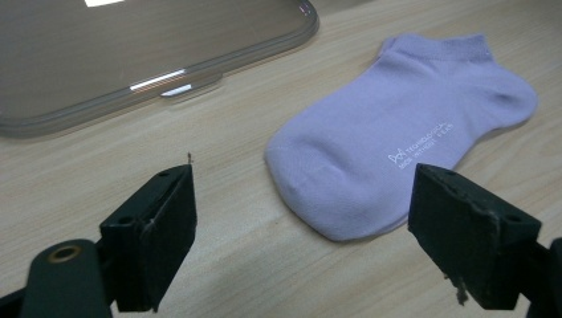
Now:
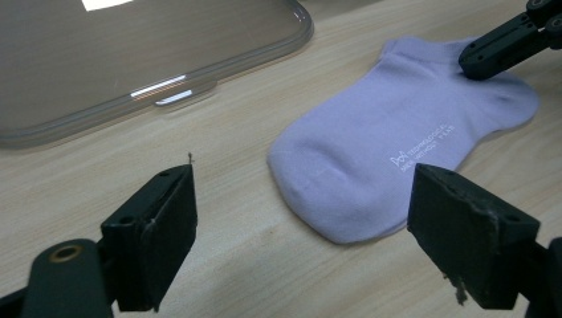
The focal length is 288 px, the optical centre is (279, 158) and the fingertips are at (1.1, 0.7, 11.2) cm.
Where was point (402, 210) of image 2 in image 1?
[399, 207]
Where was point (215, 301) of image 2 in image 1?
[221, 290]
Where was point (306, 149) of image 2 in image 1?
[304, 145]
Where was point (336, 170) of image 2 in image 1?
[333, 167]
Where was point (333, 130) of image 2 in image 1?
[331, 127]
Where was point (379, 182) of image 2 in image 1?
[377, 179]
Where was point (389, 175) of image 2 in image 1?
[386, 172]
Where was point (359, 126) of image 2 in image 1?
[358, 123]
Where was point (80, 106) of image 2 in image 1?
[86, 97]
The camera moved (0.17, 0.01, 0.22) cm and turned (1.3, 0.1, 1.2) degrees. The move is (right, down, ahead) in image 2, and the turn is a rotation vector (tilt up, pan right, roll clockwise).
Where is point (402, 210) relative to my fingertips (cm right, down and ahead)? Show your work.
Match in image 1: (399, 207)
Lens distortion: small
Corrected for the turn = (399, 207) rotated by (-1.3, -0.1, -1.2) degrees = (400, 211)
Parallax in x = 400 − 402 = -2 px, too small to triangulate
Estimated depth ≈ 13.9 cm
Right of the camera = (x − centre x) × depth / focal length = (402 − 279) × 13.9 / 288 = 5.9 cm
Down from the camera = (y − centre y) × depth / focal length = (210 − 158) × 13.9 / 288 = 2.5 cm
From the fingertips = (right, down, depth) − fingertips = (5.9, 2.5, 13.9) − (1.1, 0.7, 11.2) = (4.8, 1.8, 2.7) cm
Between the fingers? no
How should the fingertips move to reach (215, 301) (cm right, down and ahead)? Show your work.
Match in image 1: (221, 290)
Lens distortion: small
Corrected for the turn = (221, 290) rotated by (-1.3, -0.1, -1.2) degrees = (223, 299)
Parallax in x = 223 − 215 = 8 px, too small to triangulate
Estimated depth ≈ 11.8 cm
Right of the camera = (x − centre x) × depth / focal length = (215 − 279) × 11.8 / 288 = -2.6 cm
Down from the camera = (y − centre y) × depth / focal length = (301 − 158) × 11.8 / 288 = 5.9 cm
From the fingertips = (right, down, depth) − fingertips = (-2.6, 5.9, 11.8) − (1.1, 0.7, 11.2) = (-3.7, 5.2, 0.6) cm
Between the fingers? no
